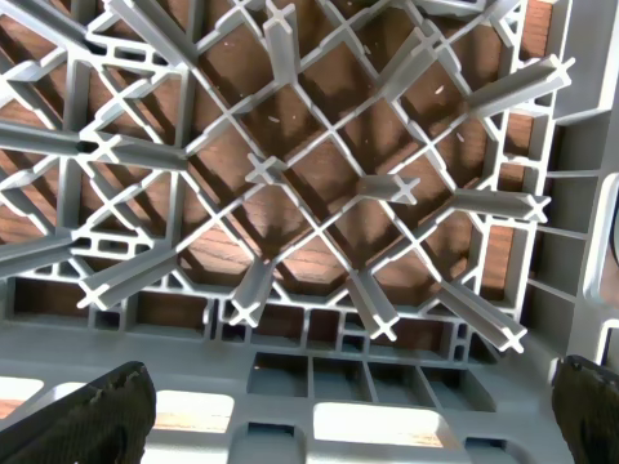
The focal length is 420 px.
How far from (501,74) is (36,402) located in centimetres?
27.6

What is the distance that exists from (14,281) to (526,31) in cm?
31.7

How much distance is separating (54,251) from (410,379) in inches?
7.85

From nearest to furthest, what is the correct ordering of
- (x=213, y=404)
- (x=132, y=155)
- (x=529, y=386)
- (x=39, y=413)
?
(x=39, y=413)
(x=132, y=155)
(x=213, y=404)
(x=529, y=386)

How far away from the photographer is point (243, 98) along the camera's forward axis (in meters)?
0.236

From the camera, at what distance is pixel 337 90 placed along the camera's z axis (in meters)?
0.235

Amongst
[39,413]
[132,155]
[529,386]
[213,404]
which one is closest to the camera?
[39,413]

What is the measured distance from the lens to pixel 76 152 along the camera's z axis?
0.224 m

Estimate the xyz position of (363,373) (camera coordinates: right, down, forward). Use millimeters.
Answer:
(29, 77, 226)

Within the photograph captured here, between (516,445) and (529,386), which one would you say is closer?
(516,445)

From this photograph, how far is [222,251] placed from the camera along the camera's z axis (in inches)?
9.65

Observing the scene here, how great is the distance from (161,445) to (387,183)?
133 mm

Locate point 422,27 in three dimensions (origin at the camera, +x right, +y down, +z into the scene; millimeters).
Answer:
(61, -110, 220)

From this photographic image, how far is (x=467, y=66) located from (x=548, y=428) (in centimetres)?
19.7

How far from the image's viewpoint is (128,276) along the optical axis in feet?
0.580

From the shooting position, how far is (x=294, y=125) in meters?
0.237

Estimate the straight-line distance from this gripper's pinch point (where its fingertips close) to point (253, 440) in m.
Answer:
0.097

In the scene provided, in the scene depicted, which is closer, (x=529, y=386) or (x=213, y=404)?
(x=213, y=404)

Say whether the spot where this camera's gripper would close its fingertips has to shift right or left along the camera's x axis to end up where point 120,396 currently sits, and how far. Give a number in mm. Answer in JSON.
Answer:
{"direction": "left", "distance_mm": 45}

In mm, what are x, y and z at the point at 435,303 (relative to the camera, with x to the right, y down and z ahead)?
(74, 42, 239)

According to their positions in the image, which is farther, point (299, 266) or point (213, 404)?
point (299, 266)

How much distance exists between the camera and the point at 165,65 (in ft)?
0.732

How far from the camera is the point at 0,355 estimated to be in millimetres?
205

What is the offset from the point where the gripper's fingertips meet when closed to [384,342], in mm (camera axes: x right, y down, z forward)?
(38, 33, 157)

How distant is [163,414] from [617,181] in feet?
0.772

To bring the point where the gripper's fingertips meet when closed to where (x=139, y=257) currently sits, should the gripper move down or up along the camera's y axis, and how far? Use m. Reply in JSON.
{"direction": "up", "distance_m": 0.022}

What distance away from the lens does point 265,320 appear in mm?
251
